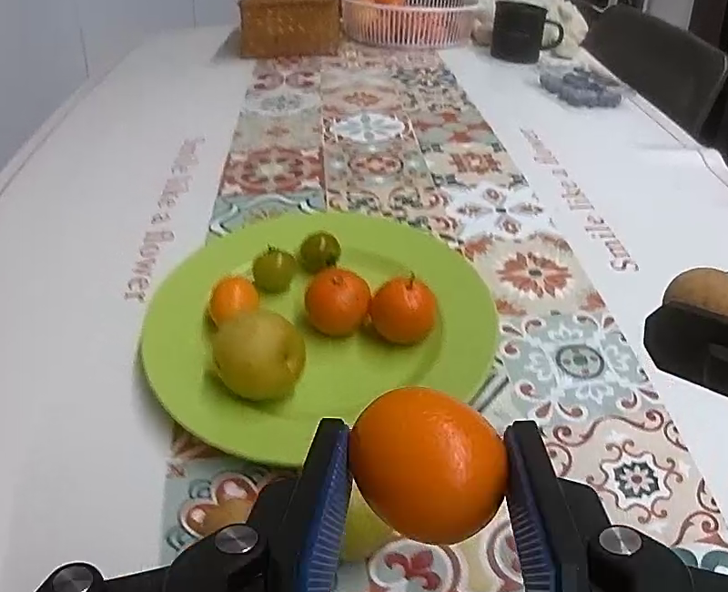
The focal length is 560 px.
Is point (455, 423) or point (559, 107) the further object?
point (559, 107)

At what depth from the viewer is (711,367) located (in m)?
0.114

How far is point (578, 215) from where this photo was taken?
0.472 m

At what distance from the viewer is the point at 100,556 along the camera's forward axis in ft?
0.774

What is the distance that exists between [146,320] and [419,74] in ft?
1.922

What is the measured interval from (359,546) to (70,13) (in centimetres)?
196.4

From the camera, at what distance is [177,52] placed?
2.927ft

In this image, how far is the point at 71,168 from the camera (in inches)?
21.83

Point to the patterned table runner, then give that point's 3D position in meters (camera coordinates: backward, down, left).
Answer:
(379,138), at (-0.581, -0.167, -0.015)

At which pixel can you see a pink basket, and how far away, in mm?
[407,14], 818 mm

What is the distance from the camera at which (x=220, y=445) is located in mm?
265

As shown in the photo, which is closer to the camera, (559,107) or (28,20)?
(559,107)

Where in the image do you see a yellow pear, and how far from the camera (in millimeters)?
[258, 354], 282 millimeters

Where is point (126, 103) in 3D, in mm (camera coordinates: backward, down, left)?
(-700, -264, 336)

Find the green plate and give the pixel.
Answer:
(434,257)

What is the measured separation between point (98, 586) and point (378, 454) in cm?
5.9

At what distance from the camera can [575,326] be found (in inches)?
14.20

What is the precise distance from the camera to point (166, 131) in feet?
2.015

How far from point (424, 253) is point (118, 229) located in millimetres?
266

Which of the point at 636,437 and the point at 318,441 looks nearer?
the point at 318,441

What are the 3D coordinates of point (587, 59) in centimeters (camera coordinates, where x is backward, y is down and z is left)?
(-88.6, -42.8, -39.3)

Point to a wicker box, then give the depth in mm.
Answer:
[290, 15], 789 mm

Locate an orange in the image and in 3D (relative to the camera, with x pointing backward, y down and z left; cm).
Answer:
(431, 464), at (-10.3, 3.2, -1.2)
